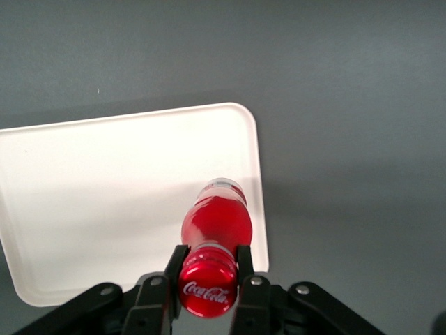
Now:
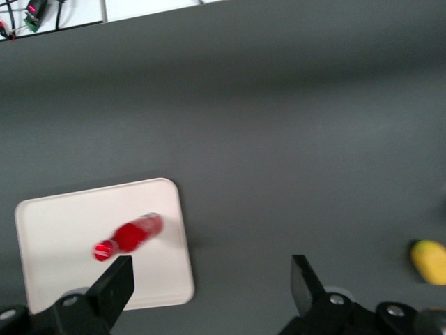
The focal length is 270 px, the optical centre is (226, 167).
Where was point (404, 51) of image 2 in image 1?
out of view
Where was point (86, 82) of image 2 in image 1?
out of view
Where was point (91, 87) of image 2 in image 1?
out of view
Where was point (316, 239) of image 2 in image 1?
[427, 199]
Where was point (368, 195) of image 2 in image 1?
out of view
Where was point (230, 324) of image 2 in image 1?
hidden
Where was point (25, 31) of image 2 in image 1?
out of view
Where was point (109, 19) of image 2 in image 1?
out of view
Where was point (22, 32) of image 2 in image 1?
out of view
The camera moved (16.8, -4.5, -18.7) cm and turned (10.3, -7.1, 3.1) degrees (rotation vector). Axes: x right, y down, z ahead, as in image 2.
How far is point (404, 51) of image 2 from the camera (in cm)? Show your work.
Match in image 1: out of view, so can't triangulate
Depth by eye ≈ 50.5 cm
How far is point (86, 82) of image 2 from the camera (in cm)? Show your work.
Match in image 1: out of view, so can't triangulate
Depth by eye ≈ 57.3 cm
